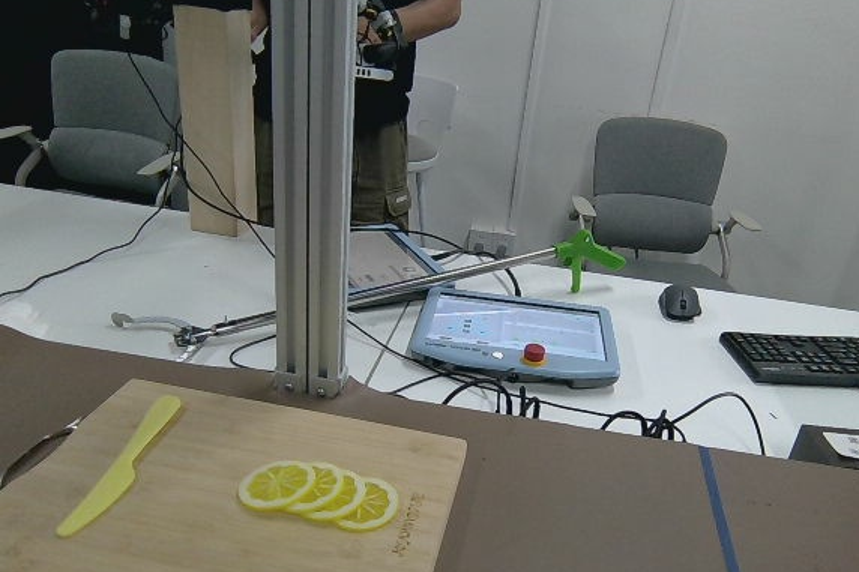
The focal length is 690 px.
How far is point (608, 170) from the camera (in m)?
2.311
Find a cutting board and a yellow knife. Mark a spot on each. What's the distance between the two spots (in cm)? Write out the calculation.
Cutting board: at (177, 556), depth: about 48.4 cm
Yellow knife: at (114, 481), depth: about 53.6 cm
Difference across the image: about 8.3 cm
Depth difference = 53.6 - 48.4 = 5.2 cm
Straight-line distance = sqrt(difference across the image^2 + depth difference^2) = sqrt(8.3^2 + 5.2^2) = 9.8 cm
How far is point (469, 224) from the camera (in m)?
2.625
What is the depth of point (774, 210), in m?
2.505
